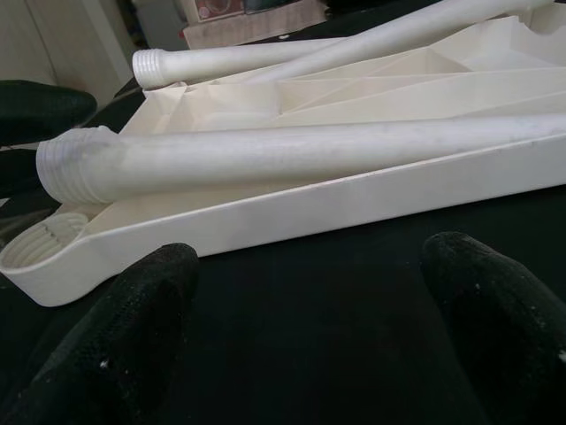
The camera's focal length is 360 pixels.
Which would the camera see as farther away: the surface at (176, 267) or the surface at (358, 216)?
The more distant is the surface at (358, 216).
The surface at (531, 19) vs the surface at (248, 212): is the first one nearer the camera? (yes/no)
No
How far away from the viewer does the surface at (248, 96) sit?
40.5 cm.
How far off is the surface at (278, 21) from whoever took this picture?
I'd estimate 113.9 cm.
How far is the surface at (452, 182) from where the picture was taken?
That's 20.9 cm.
